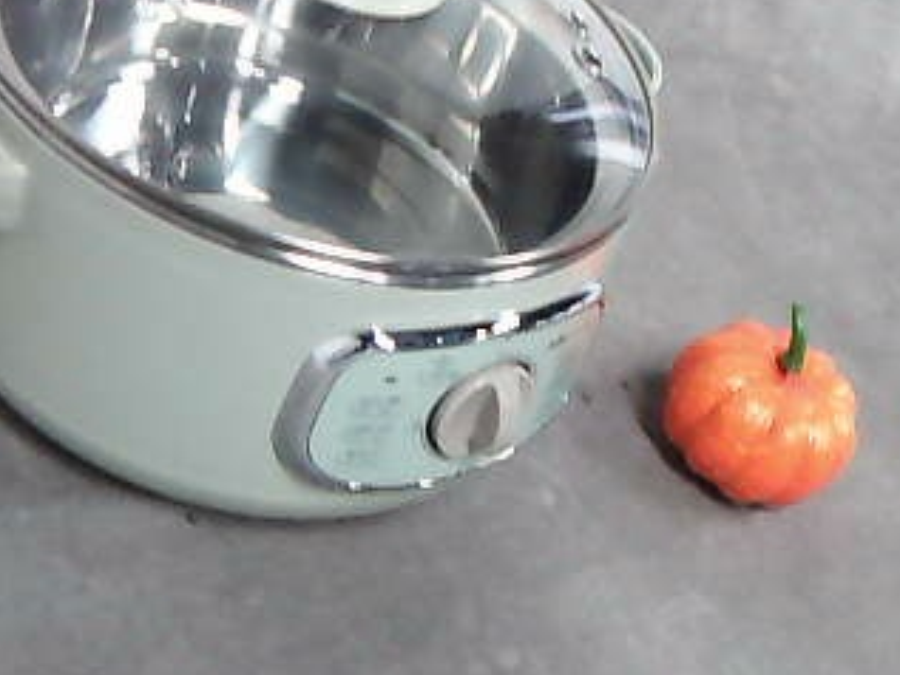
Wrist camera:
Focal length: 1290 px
If the photo is flipped horizontally, on which side of the knob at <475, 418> would the orange pumpkin appear: right or left?

Left.

A tight bounding box around the orange pumpkin must grow to also include the knob. Which side edge has to be pushed outward, the left or right one?

Left.

If both were equally far from the lens, would the orange pumpkin block less of the view behind it than the pot at <279, 160>?

Yes.

If held right in front of the wrist camera, which would block more of the view, the orange pumpkin or the pot at <279, 160>?

The pot.

